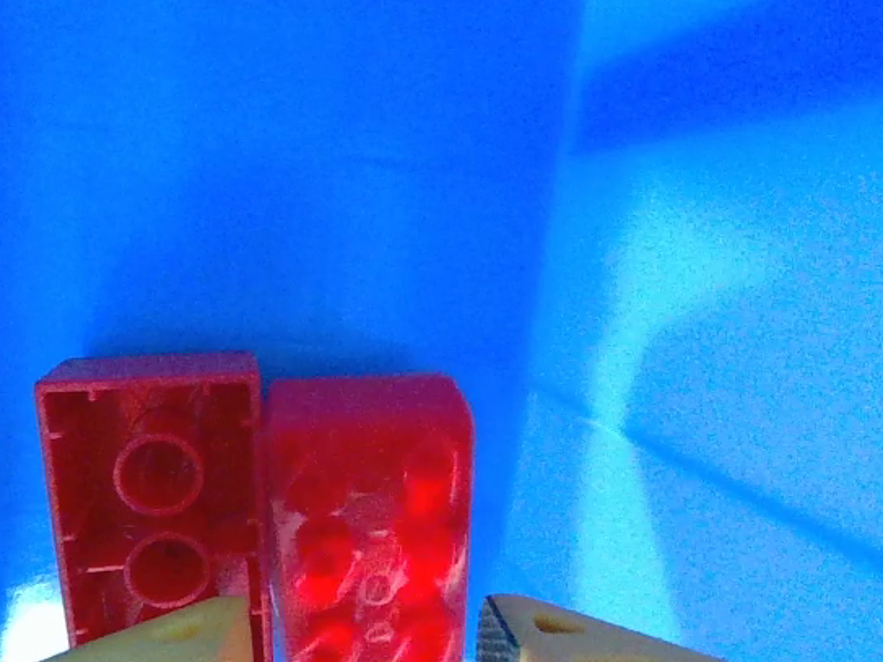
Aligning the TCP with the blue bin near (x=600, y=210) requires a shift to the right.
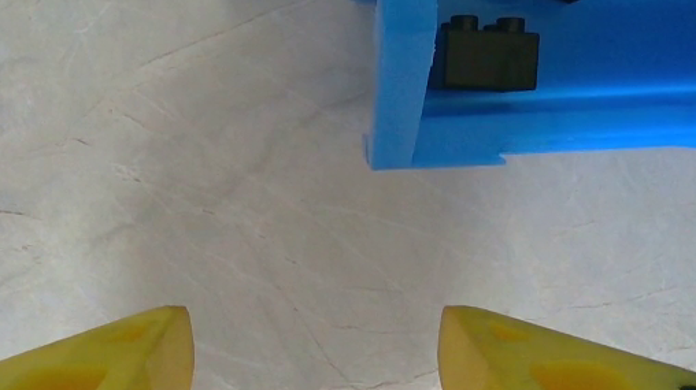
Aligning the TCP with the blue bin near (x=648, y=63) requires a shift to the right.
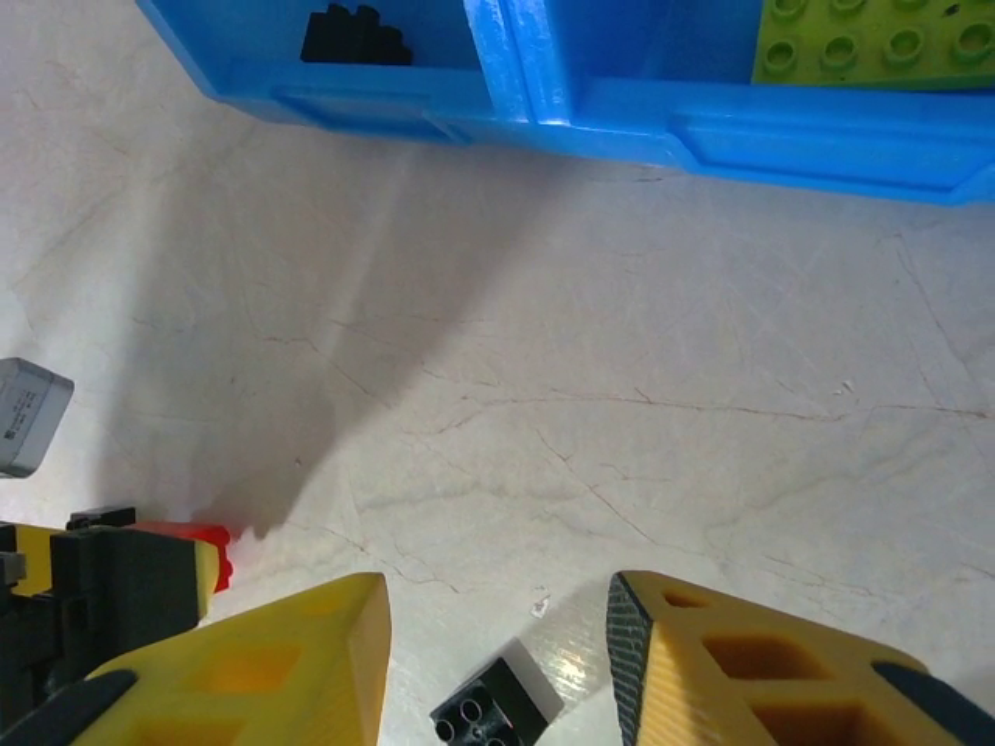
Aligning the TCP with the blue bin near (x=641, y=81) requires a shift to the right.
